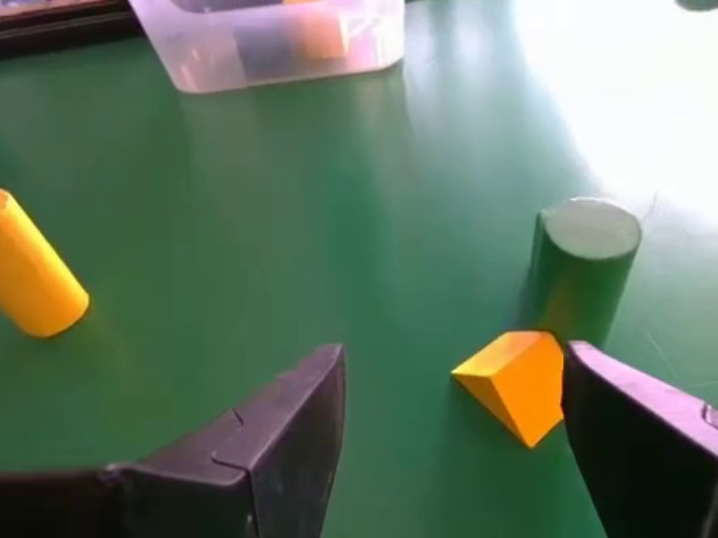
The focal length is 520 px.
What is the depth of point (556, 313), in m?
0.18
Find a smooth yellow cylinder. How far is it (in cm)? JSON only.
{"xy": [3, 261], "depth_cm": 19.7}
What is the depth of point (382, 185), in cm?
29.0
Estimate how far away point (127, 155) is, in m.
0.33
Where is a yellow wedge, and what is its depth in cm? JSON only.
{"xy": [515, 384], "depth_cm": 17.7}
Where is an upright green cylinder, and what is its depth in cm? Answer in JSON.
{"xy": [586, 262], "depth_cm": 15.7}
